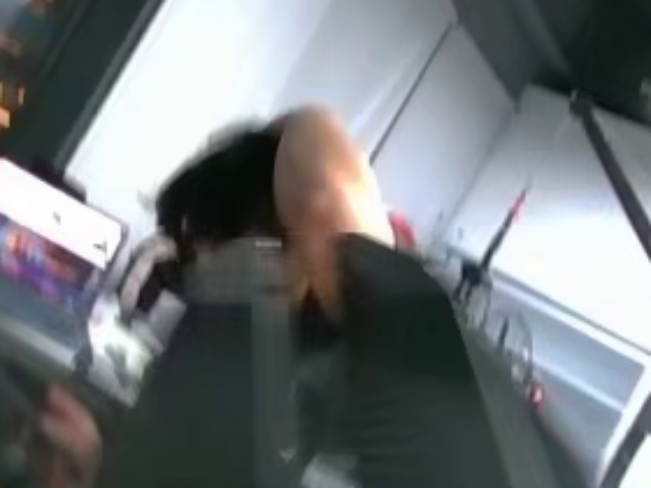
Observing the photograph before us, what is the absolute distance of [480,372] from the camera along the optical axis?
0.251 feet

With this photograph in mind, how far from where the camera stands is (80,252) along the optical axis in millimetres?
1591

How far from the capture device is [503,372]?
0.077 m

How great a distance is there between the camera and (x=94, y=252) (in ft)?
5.261

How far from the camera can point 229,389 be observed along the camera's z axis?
76 mm
